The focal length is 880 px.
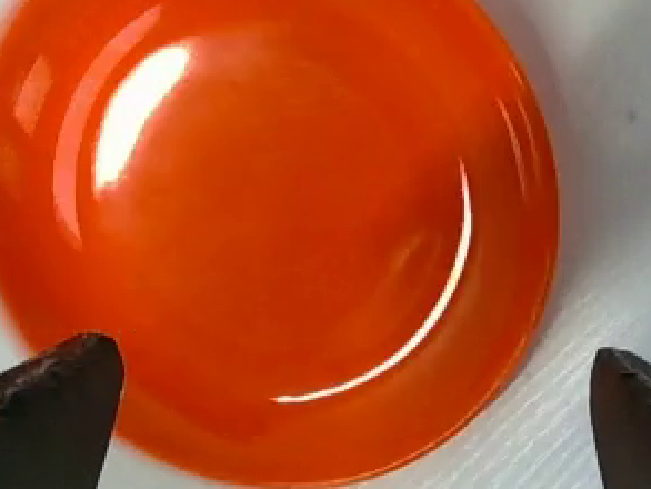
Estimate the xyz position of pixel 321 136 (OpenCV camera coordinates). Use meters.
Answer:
(-0.001, -0.028, 0.227)

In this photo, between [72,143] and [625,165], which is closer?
[625,165]

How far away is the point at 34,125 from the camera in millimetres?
252

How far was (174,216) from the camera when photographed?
9.76 inches

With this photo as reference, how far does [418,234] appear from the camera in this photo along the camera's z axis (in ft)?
0.72

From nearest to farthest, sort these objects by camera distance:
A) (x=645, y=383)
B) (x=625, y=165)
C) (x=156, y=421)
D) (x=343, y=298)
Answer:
(x=645, y=383), (x=625, y=165), (x=343, y=298), (x=156, y=421)

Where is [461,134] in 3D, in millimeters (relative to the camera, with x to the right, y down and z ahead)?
(33, -27, 211)

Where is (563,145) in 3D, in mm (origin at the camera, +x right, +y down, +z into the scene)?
(57, -24, 208)

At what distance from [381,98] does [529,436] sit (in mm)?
94

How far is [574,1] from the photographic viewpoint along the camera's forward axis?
0.666ft

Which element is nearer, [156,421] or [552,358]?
[552,358]

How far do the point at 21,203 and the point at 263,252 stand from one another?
75mm

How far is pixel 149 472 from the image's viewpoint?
27.3 centimetres

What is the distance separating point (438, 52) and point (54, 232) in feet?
0.41

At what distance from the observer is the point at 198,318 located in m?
0.25

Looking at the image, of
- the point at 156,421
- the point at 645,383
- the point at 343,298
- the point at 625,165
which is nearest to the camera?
the point at 645,383

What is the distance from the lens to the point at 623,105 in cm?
20.1

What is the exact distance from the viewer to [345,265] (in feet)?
0.75

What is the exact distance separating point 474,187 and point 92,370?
10.7cm

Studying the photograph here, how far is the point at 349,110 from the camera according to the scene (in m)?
0.22

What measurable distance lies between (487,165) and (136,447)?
128mm

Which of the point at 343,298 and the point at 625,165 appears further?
the point at 343,298

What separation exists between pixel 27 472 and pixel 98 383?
3.0cm
